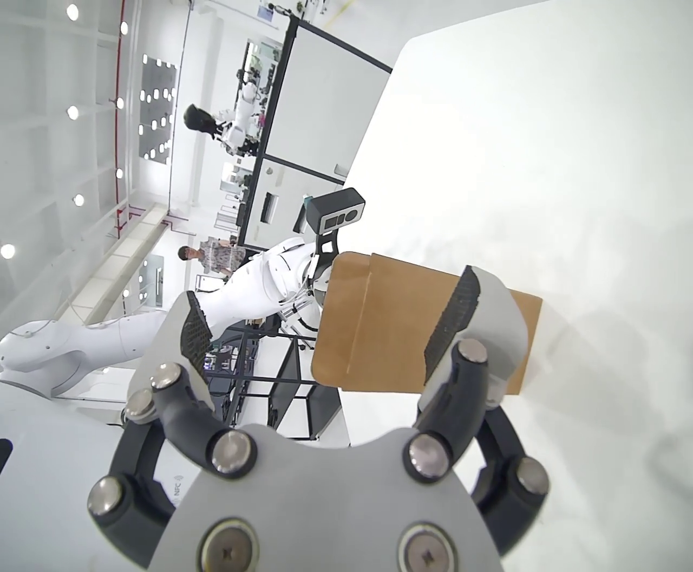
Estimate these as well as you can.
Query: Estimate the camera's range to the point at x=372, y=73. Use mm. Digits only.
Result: 712
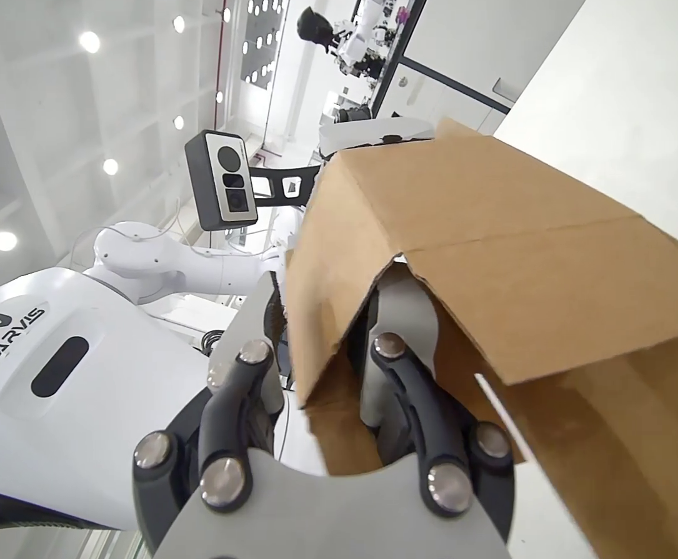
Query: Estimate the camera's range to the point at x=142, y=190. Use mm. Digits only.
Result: 4175
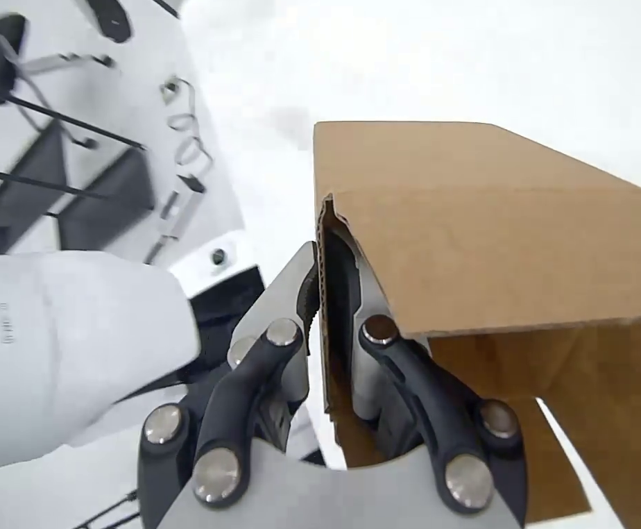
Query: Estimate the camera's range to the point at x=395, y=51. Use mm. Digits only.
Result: 394
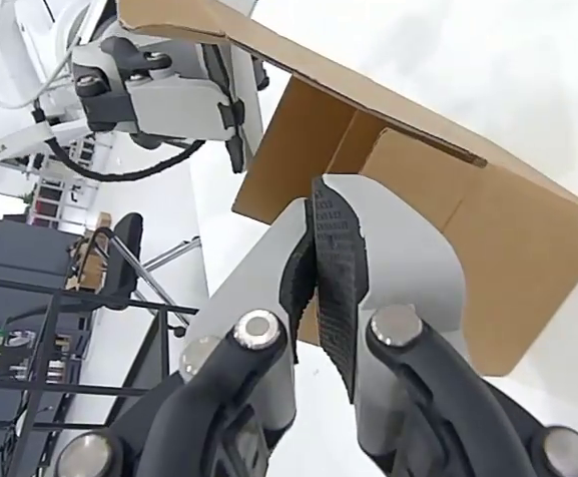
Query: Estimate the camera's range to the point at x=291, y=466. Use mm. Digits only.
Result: 333
